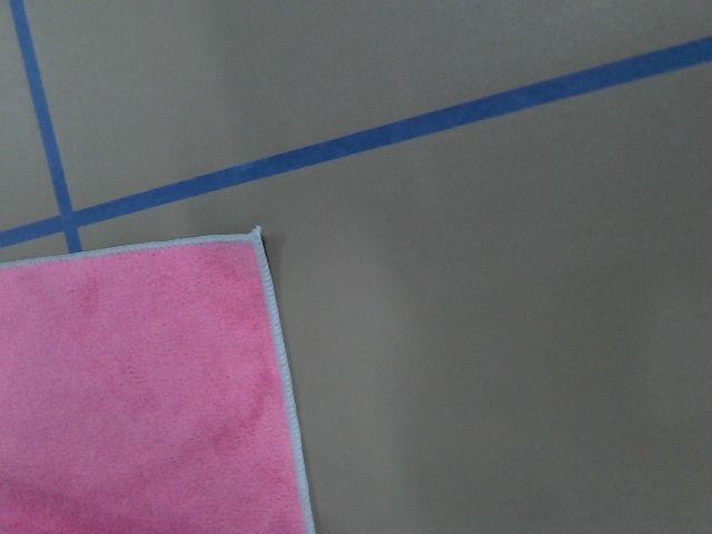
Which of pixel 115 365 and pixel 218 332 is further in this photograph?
pixel 115 365

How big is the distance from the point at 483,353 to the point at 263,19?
0.675ft

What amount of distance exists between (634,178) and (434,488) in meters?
0.180

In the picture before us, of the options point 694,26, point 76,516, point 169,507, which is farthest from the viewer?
point 76,516

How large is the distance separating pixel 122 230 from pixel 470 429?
0.747 feet

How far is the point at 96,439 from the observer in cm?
32.0

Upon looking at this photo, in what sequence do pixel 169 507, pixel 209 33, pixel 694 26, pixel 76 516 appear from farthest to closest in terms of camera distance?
pixel 76 516, pixel 169 507, pixel 209 33, pixel 694 26

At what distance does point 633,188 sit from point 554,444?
0.126m

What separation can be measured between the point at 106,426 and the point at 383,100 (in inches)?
10.06

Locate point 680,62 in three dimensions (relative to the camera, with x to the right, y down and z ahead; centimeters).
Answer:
(13.8, -8.6, 21.8)

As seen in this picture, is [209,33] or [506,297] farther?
[209,33]

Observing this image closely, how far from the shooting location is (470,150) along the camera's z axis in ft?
0.804

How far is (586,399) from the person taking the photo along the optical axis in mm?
242

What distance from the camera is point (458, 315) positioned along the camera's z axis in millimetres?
255

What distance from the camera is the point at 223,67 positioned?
27.7 cm

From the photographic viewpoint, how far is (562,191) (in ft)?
0.774

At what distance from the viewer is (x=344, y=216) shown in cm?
26.6

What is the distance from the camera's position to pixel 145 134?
29.5cm

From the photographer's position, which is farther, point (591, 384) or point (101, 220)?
point (101, 220)

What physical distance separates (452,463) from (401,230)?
122 mm

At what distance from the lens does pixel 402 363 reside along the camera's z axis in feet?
0.872

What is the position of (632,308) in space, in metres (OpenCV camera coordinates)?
(0.125, 0.020, 0.233)

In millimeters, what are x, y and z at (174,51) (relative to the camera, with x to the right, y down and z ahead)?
(-101, -119, 285)
